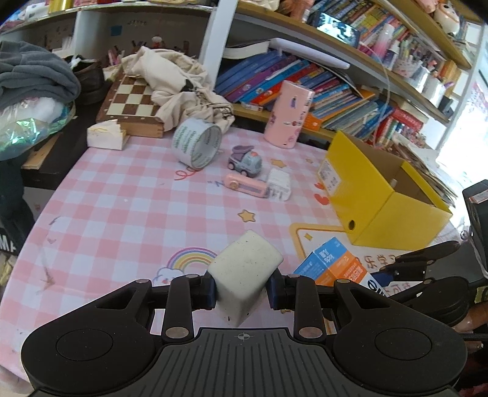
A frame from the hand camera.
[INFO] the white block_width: 3.0 centimetres
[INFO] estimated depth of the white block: 11.5 centimetres
